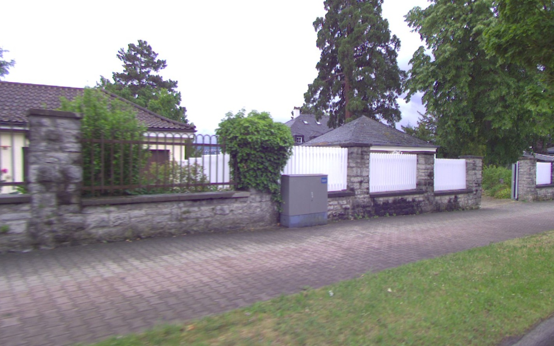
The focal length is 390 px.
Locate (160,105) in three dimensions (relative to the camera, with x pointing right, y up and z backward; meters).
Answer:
(-12.45, 7.07, -42.58)

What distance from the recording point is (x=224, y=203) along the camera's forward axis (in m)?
7.59

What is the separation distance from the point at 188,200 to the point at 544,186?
1809 cm

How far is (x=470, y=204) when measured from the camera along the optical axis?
13.6m

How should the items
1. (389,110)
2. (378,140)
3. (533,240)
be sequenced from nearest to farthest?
(533,240) → (378,140) → (389,110)

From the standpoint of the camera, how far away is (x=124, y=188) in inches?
277

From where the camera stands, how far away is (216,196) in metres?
7.47

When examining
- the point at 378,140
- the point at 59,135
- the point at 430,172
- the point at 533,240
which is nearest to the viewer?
the point at 59,135

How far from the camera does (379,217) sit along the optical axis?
10091mm

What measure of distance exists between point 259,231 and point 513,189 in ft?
56.3

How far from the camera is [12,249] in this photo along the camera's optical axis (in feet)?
18.5

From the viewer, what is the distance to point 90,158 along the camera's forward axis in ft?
21.5

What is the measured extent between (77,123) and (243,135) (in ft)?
9.37

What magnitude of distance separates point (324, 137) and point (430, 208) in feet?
40.9

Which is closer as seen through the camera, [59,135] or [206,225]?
[59,135]

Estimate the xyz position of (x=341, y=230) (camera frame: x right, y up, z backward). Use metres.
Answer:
(1.34, -1.14, -7.90)

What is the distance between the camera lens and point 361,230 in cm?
799

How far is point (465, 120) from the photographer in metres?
27.6

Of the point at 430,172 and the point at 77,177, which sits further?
the point at 430,172

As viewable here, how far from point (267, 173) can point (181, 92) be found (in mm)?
41237

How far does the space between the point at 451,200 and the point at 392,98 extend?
23.9 m

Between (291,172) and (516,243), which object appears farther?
(291,172)

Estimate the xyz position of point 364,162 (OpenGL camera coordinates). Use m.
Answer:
(2.31, 0.28, -10.05)
